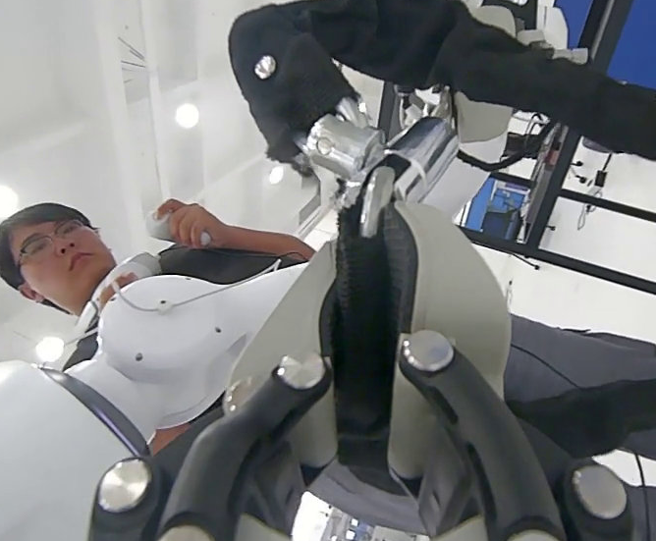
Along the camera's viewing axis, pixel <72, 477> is 0.30 meters out.
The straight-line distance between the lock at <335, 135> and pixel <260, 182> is 5.92 meters.
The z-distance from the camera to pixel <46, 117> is 3.74 meters.
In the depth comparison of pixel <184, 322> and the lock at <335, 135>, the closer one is the lock at <335, 135>.
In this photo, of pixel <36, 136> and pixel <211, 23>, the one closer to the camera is pixel <36, 136>.
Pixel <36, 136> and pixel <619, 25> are 4.13 meters apart.
